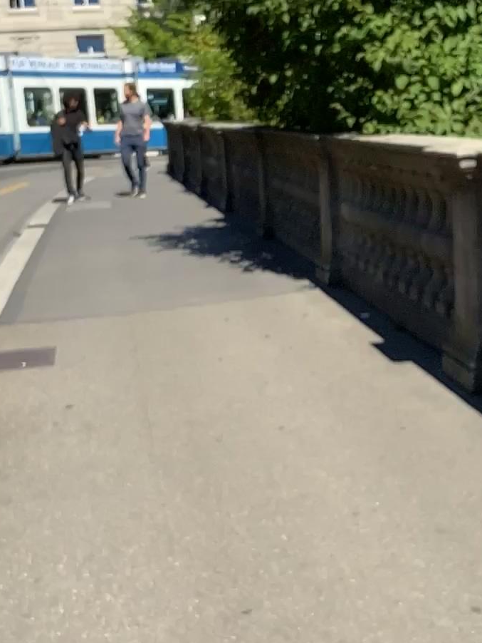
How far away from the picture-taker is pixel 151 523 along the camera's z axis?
12.4 feet

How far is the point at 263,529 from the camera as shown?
3653mm

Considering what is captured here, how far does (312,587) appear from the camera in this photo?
3.20 meters

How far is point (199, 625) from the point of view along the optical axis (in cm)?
305

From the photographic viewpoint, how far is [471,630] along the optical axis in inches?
113

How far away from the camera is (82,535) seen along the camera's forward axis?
147 inches
